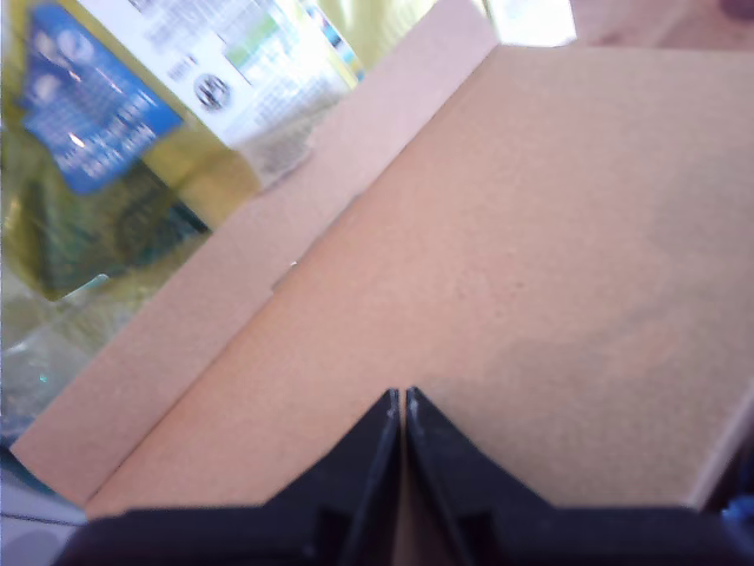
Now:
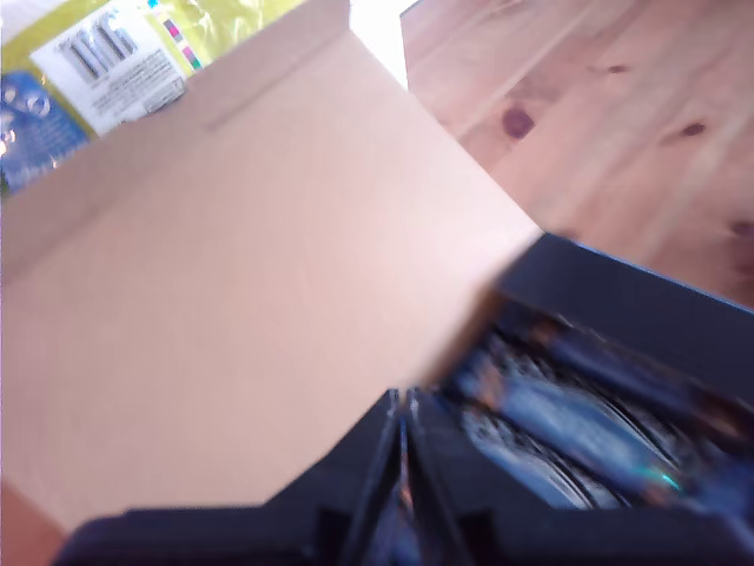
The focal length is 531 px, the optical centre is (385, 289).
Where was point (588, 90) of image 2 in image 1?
out of view
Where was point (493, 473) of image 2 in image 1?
on the gripper
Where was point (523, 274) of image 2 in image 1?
out of view
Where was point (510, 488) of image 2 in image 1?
on the gripper
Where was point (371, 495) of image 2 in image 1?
on the gripper
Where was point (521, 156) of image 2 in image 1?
out of view
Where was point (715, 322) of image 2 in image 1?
out of view
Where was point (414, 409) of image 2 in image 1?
on the gripper
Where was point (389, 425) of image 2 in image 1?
on the gripper
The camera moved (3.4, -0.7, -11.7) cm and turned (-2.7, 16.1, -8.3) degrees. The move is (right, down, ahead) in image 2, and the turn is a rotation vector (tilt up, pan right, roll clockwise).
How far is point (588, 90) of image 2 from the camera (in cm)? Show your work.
In image 1: out of view, so can't triangulate
Estimated depth ~ 47.0 cm
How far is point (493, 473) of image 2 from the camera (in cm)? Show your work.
In image 1: it moves with the camera, so can't triangulate
Estimated depth ~ 8.9 cm
